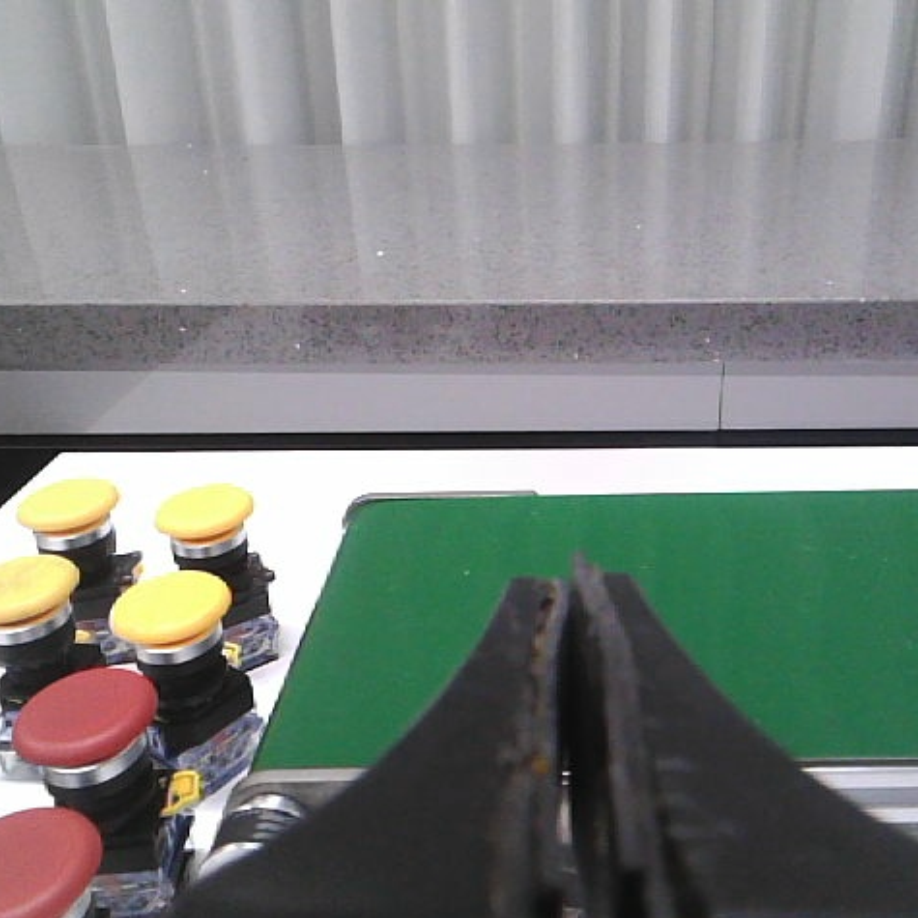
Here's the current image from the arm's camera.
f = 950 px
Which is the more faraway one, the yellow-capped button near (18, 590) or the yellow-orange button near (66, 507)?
Farther: the yellow-orange button
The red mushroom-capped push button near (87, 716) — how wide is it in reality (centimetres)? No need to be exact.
Approximately 4cm.
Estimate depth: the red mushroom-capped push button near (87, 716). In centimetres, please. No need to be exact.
Roughly 28cm.
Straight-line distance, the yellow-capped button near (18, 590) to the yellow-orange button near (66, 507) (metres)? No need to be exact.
It comes to 0.06m.
